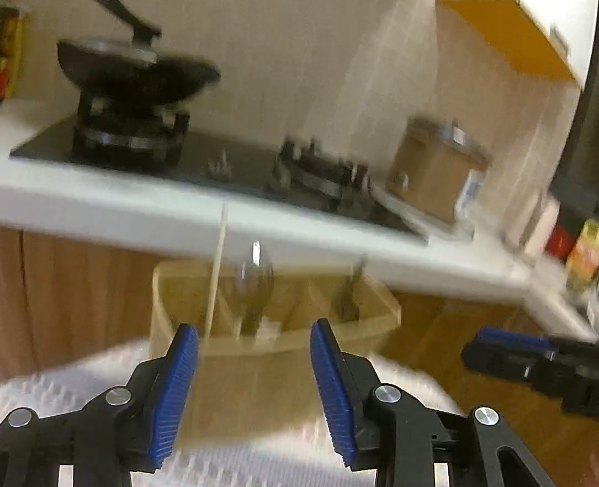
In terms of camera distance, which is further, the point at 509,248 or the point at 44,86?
the point at 509,248

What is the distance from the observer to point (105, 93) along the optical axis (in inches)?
17.51

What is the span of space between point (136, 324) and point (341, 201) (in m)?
0.41

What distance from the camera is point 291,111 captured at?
91.7 cm

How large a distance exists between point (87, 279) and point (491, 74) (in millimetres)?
1420

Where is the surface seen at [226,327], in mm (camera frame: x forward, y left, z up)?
(232, 51, -59)

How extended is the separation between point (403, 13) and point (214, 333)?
1.07m

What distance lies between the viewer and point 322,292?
29.2cm

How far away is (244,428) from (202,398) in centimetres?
7.6

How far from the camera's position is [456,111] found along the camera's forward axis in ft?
3.56

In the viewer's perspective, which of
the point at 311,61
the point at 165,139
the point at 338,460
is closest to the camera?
the point at 338,460

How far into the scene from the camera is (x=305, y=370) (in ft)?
0.76

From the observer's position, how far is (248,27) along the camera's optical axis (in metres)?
0.76

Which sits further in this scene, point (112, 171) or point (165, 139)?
point (165, 139)

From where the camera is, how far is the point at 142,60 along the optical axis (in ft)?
1.29

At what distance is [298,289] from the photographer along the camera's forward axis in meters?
0.28

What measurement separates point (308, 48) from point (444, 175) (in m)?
0.50

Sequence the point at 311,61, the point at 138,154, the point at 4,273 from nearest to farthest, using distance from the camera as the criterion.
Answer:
the point at 4,273 < the point at 138,154 < the point at 311,61

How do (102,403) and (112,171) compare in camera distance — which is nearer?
(102,403)

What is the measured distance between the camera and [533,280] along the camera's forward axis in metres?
0.80

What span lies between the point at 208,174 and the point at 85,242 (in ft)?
0.69

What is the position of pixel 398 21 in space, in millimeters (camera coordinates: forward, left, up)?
(861, -328, 680)

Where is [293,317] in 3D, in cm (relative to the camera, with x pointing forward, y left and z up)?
(29.1, 0.5, -6.4)
